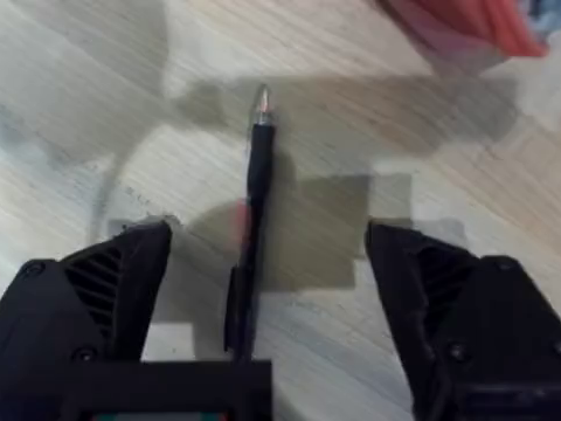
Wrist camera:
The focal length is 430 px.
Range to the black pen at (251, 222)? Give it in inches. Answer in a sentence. The black pen at (251, 222) appears at a camera distance of 8.3 inches.
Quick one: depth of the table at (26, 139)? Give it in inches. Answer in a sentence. The z-distance from the camera to the table at (26, 139) is 8.2 inches.
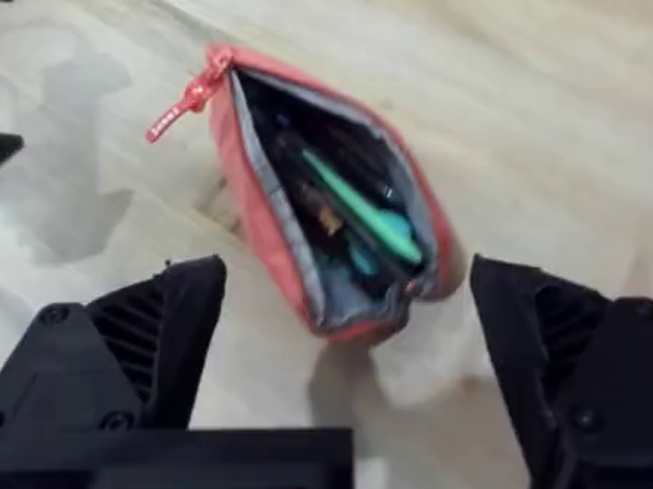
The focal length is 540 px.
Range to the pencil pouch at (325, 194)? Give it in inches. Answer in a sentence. The pencil pouch at (325, 194) appears at a camera distance of 13.7 inches.
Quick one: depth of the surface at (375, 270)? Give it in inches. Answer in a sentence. The z-distance from the camera to the surface at (375, 270) is 13.2 inches.
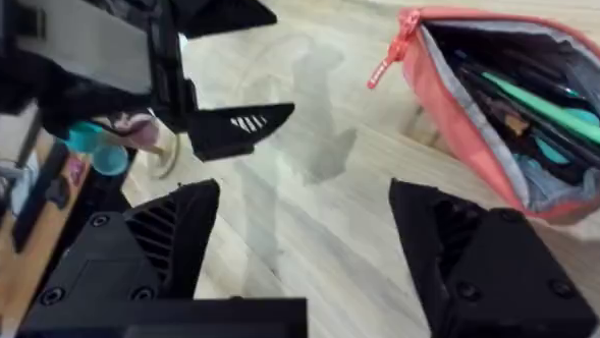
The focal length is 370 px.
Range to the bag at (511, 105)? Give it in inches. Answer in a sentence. The bag at (511, 105) appears at a camera distance of 11.6 inches.
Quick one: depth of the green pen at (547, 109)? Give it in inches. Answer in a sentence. The z-distance from the camera to the green pen at (547, 109) is 11.0 inches.
